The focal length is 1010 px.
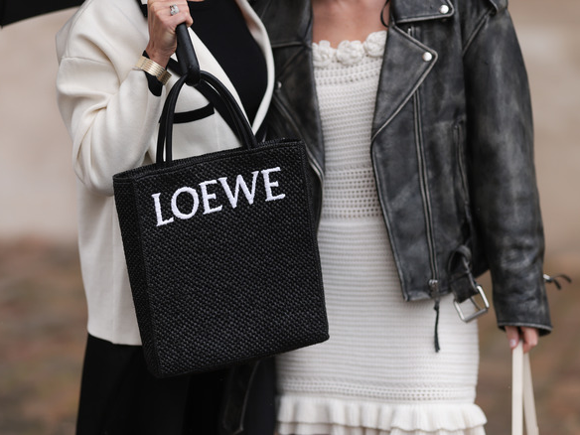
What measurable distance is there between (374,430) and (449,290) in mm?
410

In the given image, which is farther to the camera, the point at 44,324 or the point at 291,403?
the point at 44,324

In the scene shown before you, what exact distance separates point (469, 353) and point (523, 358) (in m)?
0.14

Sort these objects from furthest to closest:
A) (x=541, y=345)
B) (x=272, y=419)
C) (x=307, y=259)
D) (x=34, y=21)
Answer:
1. (x=34, y=21)
2. (x=541, y=345)
3. (x=272, y=419)
4. (x=307, y=259)

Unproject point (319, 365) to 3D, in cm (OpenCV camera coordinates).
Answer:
(8, 39, 265)

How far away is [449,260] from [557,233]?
4263 mm

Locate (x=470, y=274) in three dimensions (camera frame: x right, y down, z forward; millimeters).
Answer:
(450, 143, 2507)

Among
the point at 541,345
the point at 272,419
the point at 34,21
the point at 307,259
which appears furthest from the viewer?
the point at 34,21

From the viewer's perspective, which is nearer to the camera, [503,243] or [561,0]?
[503,243]

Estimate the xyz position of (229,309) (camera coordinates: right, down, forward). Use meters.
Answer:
(-0.13, 0.20, 2.18)

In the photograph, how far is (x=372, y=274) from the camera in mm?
2576

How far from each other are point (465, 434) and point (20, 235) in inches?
213

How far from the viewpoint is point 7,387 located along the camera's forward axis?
17.2ft

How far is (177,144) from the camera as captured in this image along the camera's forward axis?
2.36m

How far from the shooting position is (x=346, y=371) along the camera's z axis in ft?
8.61

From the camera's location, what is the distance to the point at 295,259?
7.34 feet

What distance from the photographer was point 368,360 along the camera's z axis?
2.60 metres

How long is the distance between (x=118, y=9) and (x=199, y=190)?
1.66 ft

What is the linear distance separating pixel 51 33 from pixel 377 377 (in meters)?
5.19

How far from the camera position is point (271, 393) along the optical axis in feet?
8.76

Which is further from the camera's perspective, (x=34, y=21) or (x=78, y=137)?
(x=34, y=21)

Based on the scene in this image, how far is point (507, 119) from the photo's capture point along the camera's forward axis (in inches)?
97.0

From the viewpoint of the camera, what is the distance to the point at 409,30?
2.49 meters
